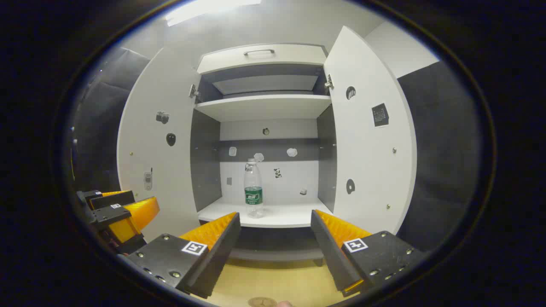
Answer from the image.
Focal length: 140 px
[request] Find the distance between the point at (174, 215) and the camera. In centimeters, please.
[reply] Approximately 26.7 centimeters.
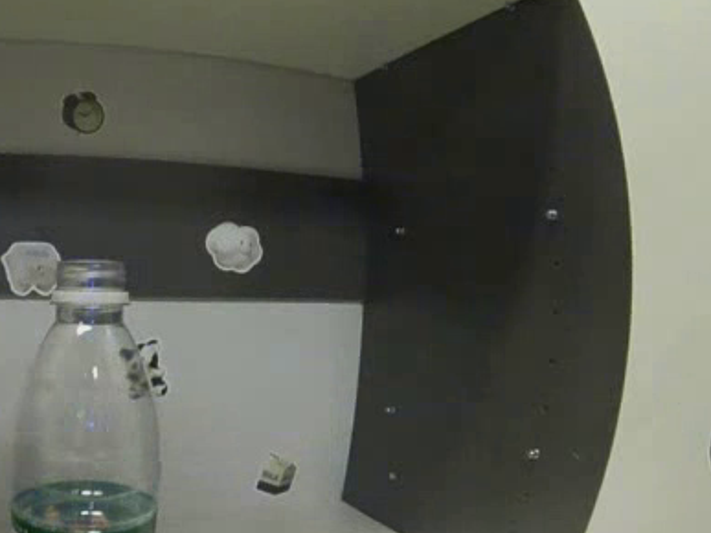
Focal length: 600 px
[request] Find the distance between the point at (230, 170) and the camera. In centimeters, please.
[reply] Approximately 47.4 centimeters.
